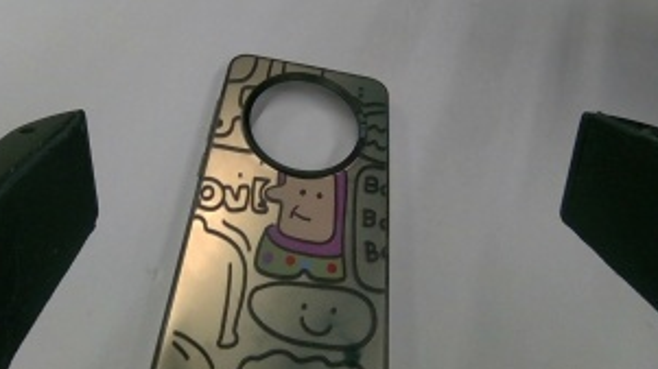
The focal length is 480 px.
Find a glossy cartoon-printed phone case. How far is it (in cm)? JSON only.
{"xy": [276, 319], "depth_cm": 16.6}
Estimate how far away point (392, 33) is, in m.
0.270
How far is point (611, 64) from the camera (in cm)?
27.8
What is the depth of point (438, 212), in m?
0.211
